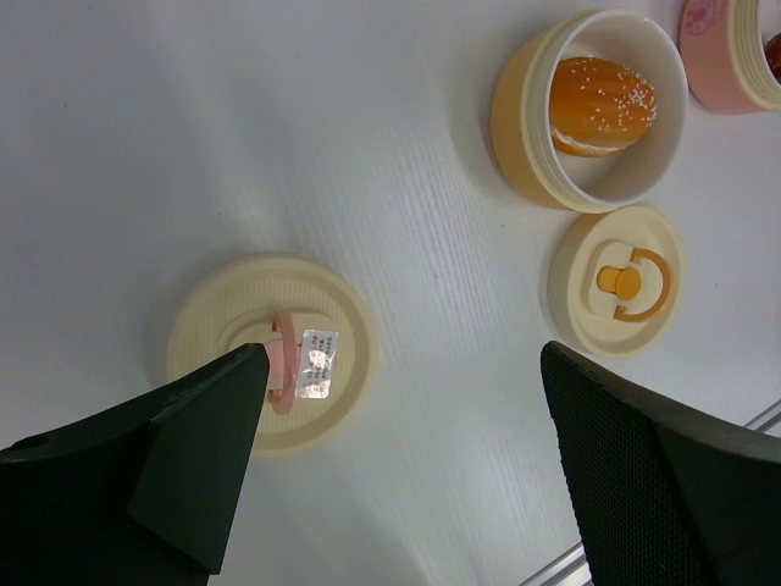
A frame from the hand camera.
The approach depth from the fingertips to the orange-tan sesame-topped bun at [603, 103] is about 17cm.
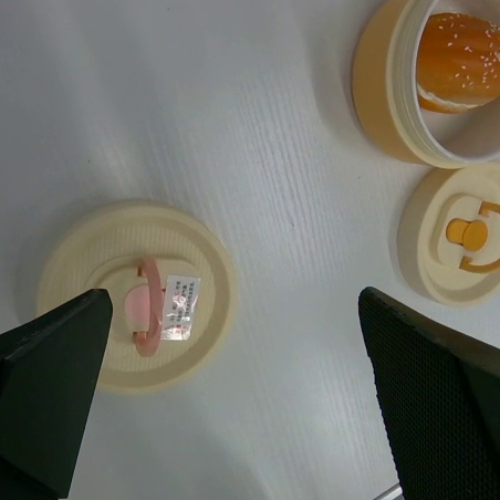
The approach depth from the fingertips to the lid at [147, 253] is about 7cm.
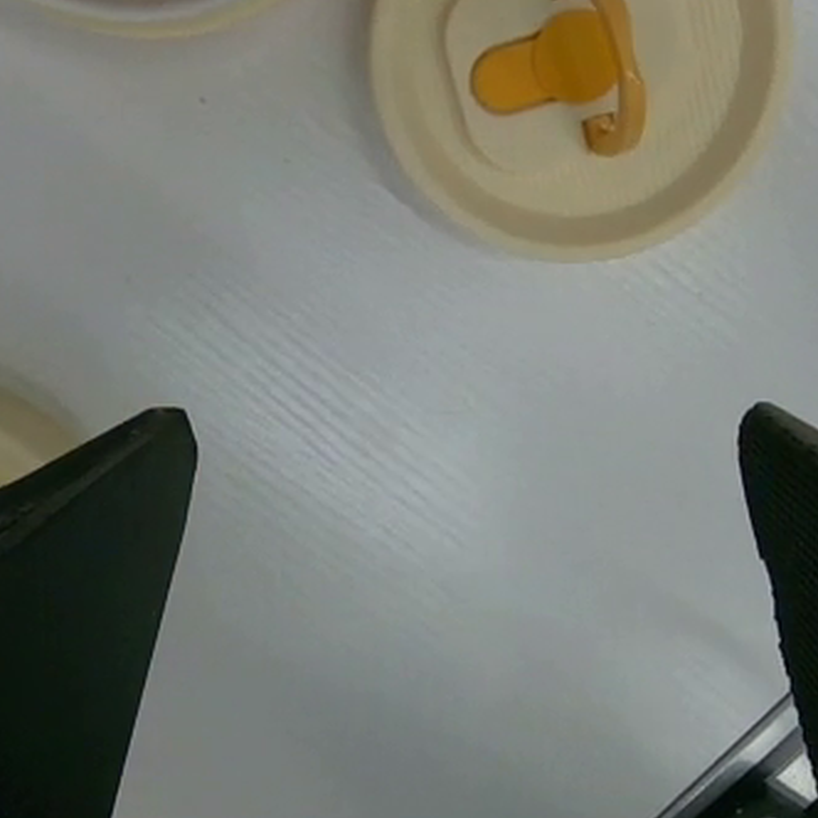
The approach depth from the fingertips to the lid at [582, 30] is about 14cm.
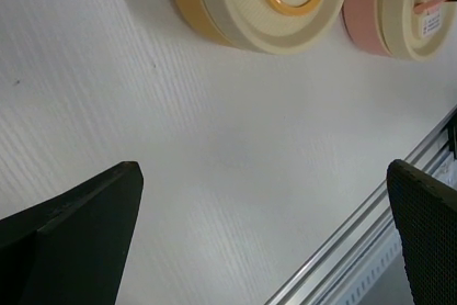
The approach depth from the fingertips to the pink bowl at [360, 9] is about 25cm.
